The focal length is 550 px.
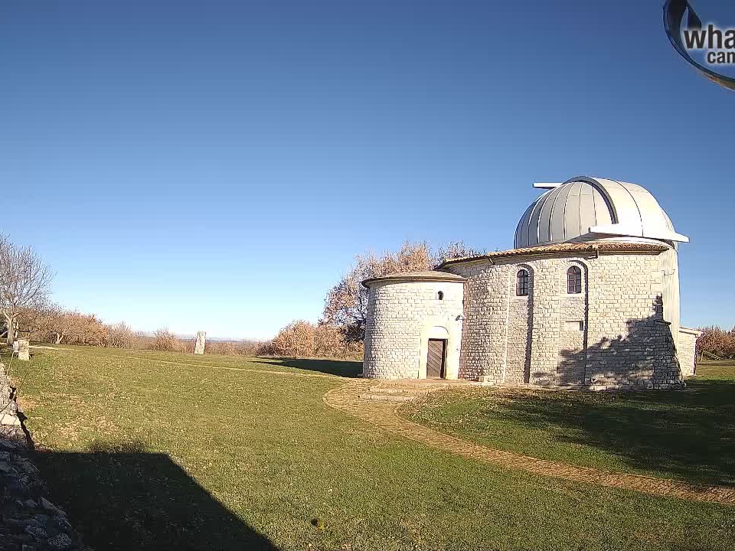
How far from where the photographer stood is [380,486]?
8473 mm

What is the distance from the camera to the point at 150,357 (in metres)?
34.2

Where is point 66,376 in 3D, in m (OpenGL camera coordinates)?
(-9.38, -3.16, -16.54)

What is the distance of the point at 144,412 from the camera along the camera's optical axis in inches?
498

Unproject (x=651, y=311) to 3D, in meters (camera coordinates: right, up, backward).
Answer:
(11.32, -1.46, -22.92)

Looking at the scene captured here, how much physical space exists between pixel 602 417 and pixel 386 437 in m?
7.00

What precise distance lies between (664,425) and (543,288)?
1050 cm

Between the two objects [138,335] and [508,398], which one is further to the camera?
[138,335]

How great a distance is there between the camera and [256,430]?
1206 cm

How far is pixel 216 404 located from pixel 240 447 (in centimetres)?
519

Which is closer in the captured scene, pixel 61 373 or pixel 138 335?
pixel 61 373

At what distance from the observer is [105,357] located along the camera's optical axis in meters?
29.1

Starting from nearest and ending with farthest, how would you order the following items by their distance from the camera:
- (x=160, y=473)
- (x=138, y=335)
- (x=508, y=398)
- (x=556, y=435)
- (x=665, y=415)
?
(x=160, y=473) < (x=556, y=435) < (x=665, y=415) < (x=508, y=398) < (x=138, y=335)

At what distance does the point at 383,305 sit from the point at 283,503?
19.9 meters

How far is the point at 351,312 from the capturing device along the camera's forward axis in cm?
4720

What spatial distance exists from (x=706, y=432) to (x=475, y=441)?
589cm

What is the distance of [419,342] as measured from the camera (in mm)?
26242

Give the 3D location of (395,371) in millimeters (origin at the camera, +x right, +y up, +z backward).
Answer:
(1285, -4539, -26175)

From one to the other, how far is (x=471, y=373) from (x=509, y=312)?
3366 millimetres

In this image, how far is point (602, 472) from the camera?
10.2 m

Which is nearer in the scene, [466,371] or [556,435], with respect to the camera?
[556,435]

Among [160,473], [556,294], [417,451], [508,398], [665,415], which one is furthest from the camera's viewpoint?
[556,294]

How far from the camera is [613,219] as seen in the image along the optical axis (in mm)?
25864
